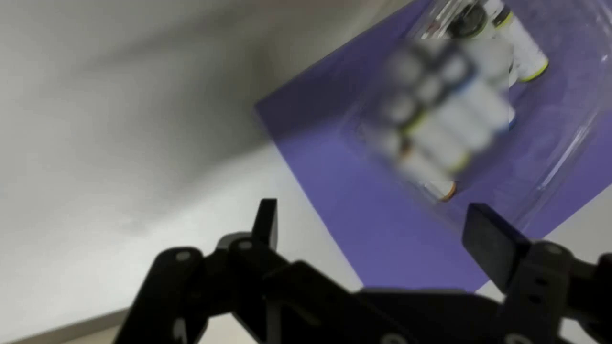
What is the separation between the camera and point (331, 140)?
0.273 metres

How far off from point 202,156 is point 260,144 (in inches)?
1.68

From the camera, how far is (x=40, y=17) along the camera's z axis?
0.678 feet

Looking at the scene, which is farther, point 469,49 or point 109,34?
point 469,49

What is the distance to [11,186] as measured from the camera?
8.62 inches

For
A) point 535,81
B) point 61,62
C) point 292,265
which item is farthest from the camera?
point 535,81

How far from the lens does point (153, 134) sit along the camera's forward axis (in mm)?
236

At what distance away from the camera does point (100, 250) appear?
241mm

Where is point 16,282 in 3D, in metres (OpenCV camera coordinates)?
(-0.190, 0.071, 0.230)

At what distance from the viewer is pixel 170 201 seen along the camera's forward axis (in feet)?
0.813

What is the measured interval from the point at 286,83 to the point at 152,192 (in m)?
0.122

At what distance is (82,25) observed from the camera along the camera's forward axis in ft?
0.700

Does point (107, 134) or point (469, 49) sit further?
point (469, 49)

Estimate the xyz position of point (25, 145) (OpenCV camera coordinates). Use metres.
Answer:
(-0.174, -0.018, 0.217)

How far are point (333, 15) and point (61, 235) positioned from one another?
0.788ft

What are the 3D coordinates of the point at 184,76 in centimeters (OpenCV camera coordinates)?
(-8.2, -6.5, 23.4)

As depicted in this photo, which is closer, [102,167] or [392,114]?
[102,167]

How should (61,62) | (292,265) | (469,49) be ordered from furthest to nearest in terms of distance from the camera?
(469,49)
(61,62)
(292,265)

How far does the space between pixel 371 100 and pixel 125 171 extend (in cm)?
18.5

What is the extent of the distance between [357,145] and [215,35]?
0.131 metres

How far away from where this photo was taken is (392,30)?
269 millimetres

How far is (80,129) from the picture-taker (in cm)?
22.4

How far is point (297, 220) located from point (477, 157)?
17.0cm
